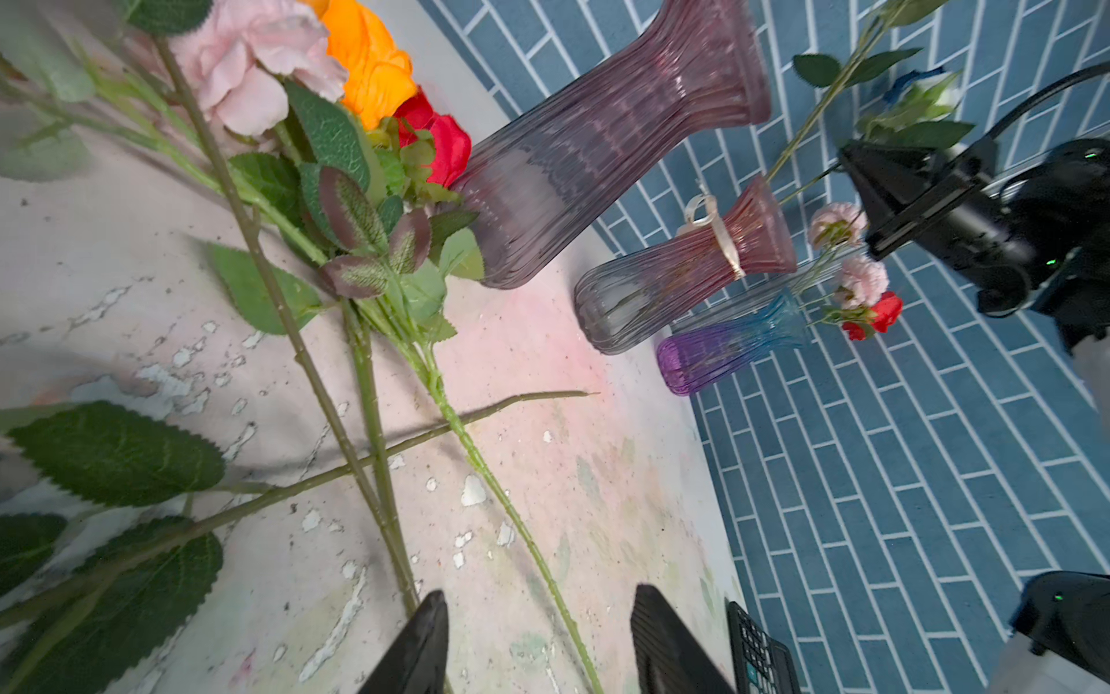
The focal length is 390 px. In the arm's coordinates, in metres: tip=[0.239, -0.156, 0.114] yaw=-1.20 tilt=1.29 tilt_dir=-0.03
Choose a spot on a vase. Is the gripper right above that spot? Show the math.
Vase: at (549, 172)
Spot straight below the gripper: (303, 633)
Gap right in the image: about 0.031 m
Gap up in the image: about 0.246 m
Image right, in the arm's axes = (cos(yaw), sin(yaw)) = (cos(-1.20), sin(-1.20)) = (0.362, -0.932)
Image up, in the arm's axes = (-sin(yaw), cos(yaw)) = (0.932, 0.362)
Move = gap right * image right + gap up * image up = 0.031 * (0.362, -0.932) + 0.246 * (0.932, 0.362) = (0.240, 0.060) m
New position = tip + move = (0.239, -0.156) + (0.240, 0.060) = (0.479, -0.096) m
Distance to move = sqrt(0.240^2 + 0.060^2) = 0.247 m
Lined up (within 0.02 m)? 0.247 >= 0.02, so no
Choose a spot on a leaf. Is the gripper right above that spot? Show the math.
Leaf: at (113, 456)
Spot straight below the gripper: (303, 633)
Gap right in the image: about -0.076 m
Gap up in the image: about 0.031 m
Image right, in the arm's axes = (cos(yaw), sin(yaw)) = (cos(-1.20), sin(-1.20)) = (0.362, -0.932)
Image up, in the arm's axes = (-sin(yaw), cos(yaw)) = (0.932, 0.362)
Move = gap right * image right + gap up * image up = -0.076 * (0.362, -0.932) + 0.031 * (0.932, 0.362) = (0.001, 0.082) m
New position = tip + move = (0.239, -0.156) + (0.001, 0.082) = (0.240, -0.074) m
Distance to move = sqrt(0.001^2 + 0.082^2) = 0.082 m
Lined up (within 0.02 m)? 0.082 >= 0.02, so no
